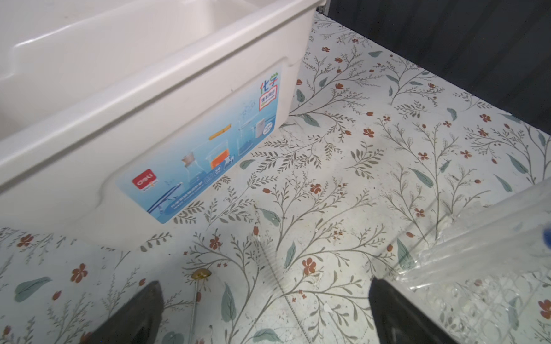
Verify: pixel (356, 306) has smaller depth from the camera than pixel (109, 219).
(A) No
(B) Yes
(A)
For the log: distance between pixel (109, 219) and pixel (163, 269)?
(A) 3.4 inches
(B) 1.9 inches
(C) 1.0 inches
(A)
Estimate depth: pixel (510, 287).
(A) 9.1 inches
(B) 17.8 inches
(A)
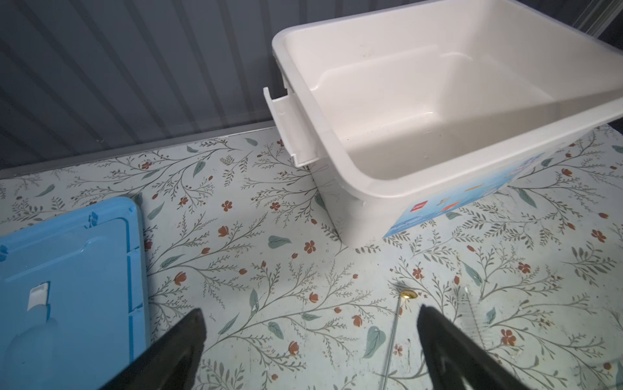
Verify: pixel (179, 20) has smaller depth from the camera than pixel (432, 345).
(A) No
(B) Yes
(A)
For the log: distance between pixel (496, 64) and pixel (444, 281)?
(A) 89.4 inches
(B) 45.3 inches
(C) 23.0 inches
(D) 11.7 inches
(D)
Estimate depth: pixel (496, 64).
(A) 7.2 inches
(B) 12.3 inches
(B)
